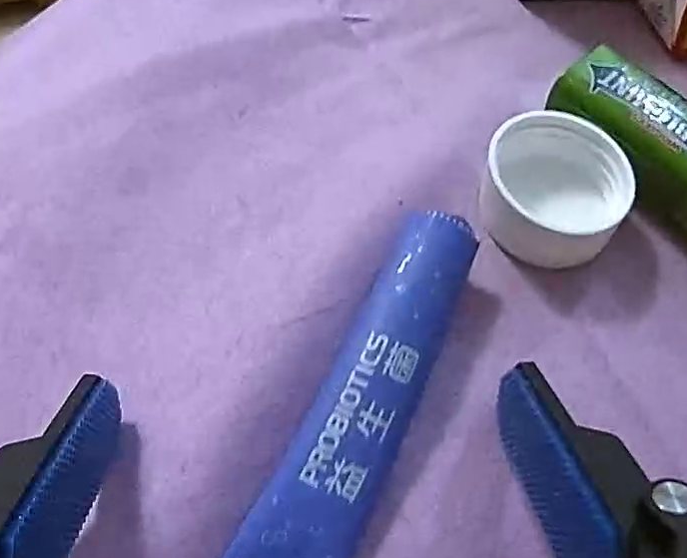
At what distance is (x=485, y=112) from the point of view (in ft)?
0.54

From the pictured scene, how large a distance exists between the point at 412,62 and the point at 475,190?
1.93 inches

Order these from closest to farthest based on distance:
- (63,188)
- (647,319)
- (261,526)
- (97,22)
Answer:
1. (261,526)
2. (647,319)
3. (63,188)
4. (97,22)

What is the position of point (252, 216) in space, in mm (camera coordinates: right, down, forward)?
(-23, -15, 151)

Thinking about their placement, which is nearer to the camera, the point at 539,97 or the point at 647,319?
the point at 647,319

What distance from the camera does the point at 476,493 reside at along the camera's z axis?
0.12m

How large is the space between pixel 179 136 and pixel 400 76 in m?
0.07

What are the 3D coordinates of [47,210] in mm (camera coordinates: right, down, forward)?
(-81, -18, 154)

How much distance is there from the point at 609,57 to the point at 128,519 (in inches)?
6.42

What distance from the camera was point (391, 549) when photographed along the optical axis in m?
0.11

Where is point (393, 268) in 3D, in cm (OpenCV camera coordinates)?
(1.1, -0.2, 13.5)

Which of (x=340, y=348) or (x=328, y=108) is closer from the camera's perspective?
(x=340, y=348)

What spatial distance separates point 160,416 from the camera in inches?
5.00

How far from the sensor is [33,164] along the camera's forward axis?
162mm

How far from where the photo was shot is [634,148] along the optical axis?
14.1cm

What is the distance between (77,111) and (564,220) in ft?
0.47

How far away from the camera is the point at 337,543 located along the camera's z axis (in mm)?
110

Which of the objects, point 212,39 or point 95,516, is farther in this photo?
point 212,39

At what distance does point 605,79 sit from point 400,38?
0.07 metres

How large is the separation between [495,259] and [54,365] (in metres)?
0.11

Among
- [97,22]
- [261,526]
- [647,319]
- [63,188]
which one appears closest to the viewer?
[261,526]

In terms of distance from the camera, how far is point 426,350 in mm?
128

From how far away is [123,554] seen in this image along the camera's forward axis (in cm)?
11.2
